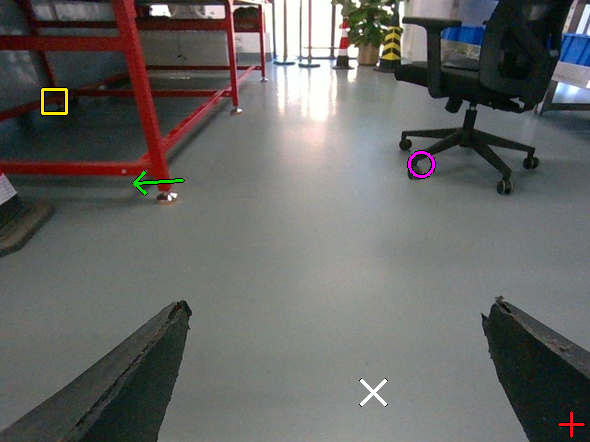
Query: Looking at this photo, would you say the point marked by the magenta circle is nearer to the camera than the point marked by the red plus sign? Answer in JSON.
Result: {"result": false}
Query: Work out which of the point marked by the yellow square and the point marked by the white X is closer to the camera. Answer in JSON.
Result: {"result": "point marked by the white X"}
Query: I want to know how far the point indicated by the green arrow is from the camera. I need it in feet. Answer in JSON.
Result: {"result_ft": 5.2}
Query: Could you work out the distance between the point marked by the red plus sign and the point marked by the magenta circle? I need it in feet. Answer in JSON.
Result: {"result_ft": 6.0}
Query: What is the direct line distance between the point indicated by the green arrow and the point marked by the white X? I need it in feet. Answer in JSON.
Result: {"result_ft": 4.3}
